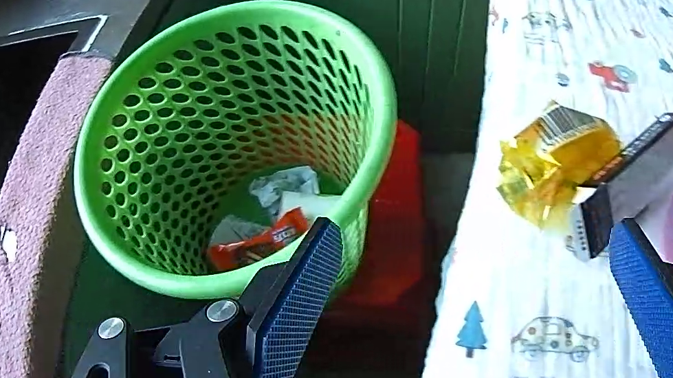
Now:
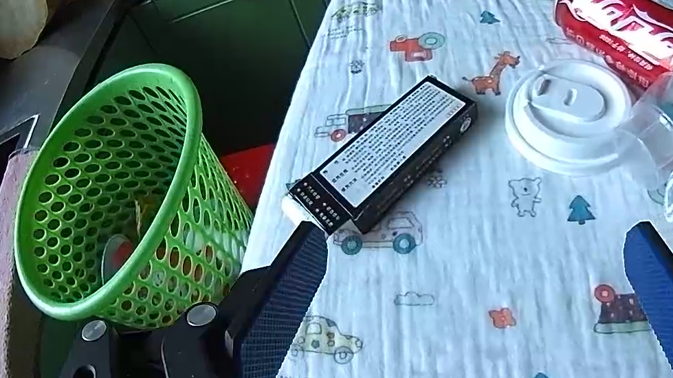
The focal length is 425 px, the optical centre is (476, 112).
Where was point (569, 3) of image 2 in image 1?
out of view
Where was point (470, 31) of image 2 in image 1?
[654, 75]
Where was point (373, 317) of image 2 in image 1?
[607, 320]
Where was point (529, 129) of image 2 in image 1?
out of view
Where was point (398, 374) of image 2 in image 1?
[626, 369]
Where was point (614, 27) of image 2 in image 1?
out of view
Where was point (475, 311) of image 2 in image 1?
out of view
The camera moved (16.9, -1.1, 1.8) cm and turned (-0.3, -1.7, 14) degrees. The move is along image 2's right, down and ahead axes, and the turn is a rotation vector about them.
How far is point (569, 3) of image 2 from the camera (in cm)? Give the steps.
In image 1: out of view, so can't triangulate
Depth by eye ≈ 28.9 cm
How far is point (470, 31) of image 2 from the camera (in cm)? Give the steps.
In image 1: (654, 75)
Lens distortion: too large to triangulate
Depth by eye ≈ 34.9 cm
